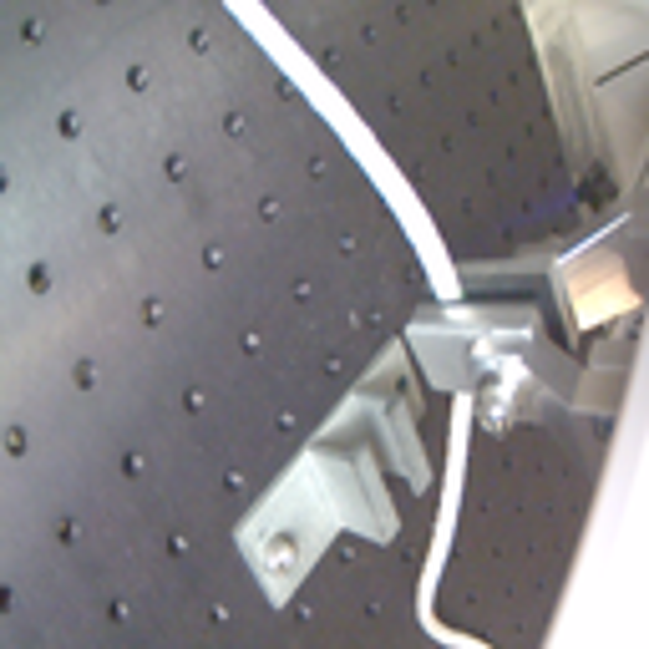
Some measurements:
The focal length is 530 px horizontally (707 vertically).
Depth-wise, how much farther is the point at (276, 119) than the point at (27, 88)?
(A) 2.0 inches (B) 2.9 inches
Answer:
(A) 2.0 inches
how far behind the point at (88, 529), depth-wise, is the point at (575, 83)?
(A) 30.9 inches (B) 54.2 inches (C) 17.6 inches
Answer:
(C) 17.6 inches
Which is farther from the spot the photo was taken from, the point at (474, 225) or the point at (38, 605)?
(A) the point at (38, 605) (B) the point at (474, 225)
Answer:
(B) the point at (474, 225)
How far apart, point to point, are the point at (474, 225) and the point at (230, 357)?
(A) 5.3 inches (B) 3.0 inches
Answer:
(A) 5.3 inches
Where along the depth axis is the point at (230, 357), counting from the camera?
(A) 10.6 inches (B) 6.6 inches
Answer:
(B) 6.6 inches
